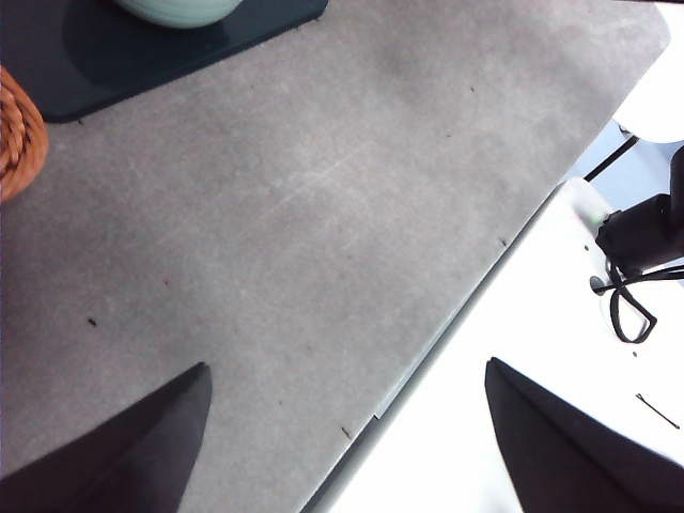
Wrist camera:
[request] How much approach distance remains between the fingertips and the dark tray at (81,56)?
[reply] About 0.223 m.
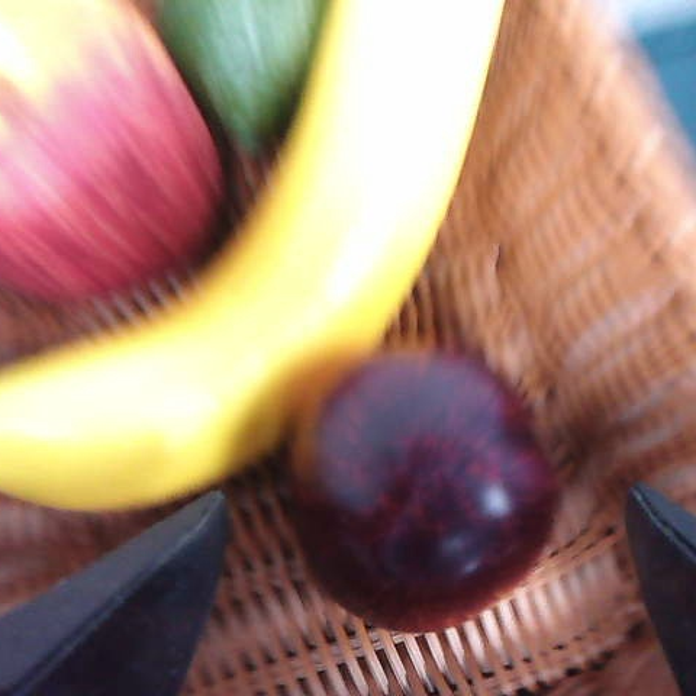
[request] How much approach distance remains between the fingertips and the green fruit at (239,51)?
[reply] About 0.075 m.
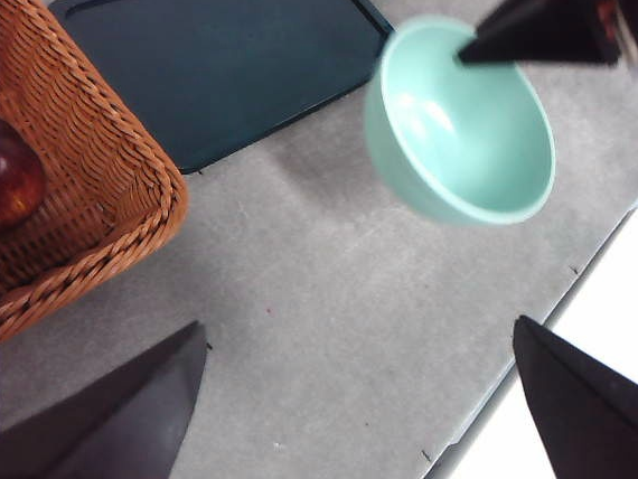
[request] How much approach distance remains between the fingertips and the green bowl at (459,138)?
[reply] About 0.260 m.
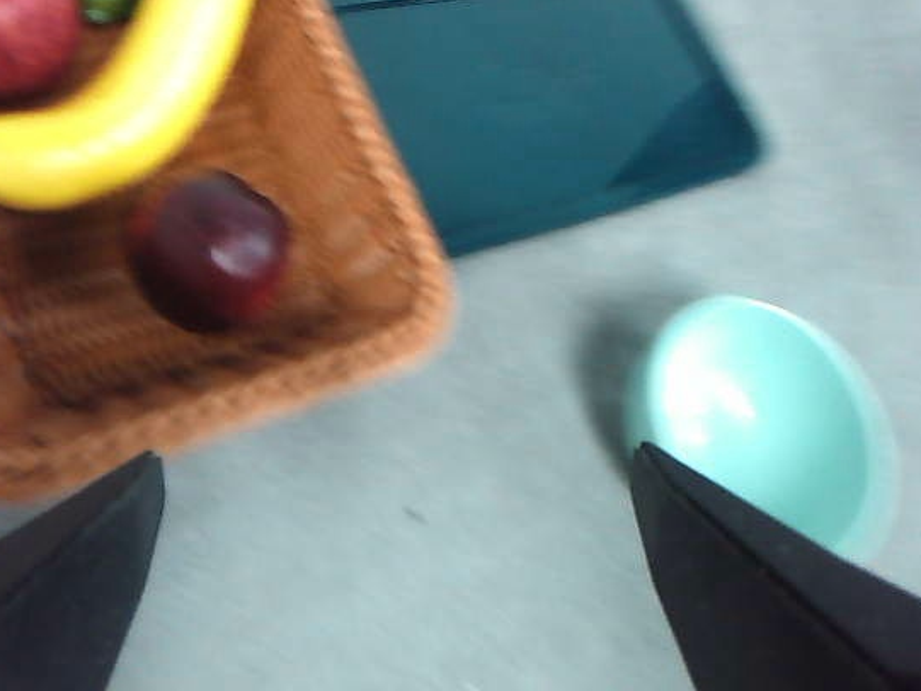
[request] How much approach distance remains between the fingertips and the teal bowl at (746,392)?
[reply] About 0.259 m.
